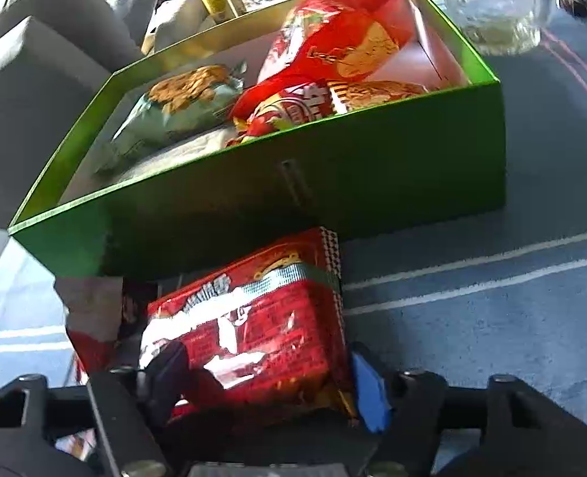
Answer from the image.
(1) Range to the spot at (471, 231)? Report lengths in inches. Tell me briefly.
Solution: Relative to the camera, the spot at (471, 231) sits at a depth of 7.0 inches.
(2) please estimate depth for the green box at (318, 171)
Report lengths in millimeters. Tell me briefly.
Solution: The camera sees the green box at (318, 171) at a depth of 170 millimeters.
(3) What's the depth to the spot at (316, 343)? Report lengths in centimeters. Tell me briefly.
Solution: The range from the camera to the spot at (316, 343) is 12.3 centimeters.
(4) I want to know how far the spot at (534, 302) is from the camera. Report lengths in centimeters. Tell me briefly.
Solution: The depth of the spot at (534, 302) is 14.5 centimeters.
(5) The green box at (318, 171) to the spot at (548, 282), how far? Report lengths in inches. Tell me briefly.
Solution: As the crow flies, the green box at (318, 171) to the spot at (548, 282) is 4.2 inches.
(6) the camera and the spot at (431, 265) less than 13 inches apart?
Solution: yes
